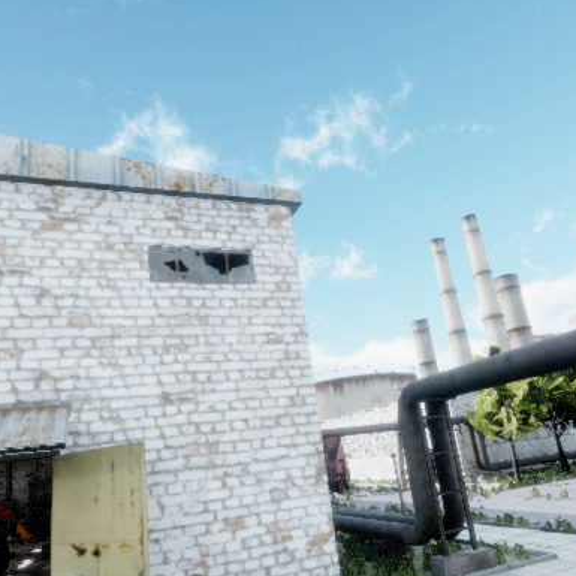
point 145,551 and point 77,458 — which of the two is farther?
point 77,458

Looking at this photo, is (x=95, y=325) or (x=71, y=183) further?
(x=71, y=183)

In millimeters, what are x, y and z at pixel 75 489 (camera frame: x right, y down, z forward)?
(-4406, 4209, 9519)

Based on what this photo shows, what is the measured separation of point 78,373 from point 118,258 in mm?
3123

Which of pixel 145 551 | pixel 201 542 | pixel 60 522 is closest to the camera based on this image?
pixel 145 551

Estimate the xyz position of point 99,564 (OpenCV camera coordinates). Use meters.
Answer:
(-3.64, 5.36, 8.75)

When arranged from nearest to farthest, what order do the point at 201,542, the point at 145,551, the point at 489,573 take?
the point at 145,551 < the point at 201,542 < the point at 489,573

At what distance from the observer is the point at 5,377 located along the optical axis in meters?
10.4

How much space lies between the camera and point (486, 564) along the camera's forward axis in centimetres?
1244

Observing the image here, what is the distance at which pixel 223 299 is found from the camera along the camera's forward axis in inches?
511

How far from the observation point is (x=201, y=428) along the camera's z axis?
37.7 feet

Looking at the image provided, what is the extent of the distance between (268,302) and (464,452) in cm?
3136

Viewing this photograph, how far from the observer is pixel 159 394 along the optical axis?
11.4 metres

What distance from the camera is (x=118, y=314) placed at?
11.8 meters

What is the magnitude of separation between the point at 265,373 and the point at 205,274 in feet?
21.7

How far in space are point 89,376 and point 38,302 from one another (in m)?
2.12

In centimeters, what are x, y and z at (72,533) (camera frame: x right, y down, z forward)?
(-439, 501, 927)

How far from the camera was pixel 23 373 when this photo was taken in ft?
34.6

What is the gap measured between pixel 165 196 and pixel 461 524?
12594 mm

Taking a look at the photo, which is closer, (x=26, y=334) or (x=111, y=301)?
(x=26, y=334)

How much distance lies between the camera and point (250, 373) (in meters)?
12.5

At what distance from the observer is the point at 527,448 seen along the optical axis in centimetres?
4274

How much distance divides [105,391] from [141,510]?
3.37 m
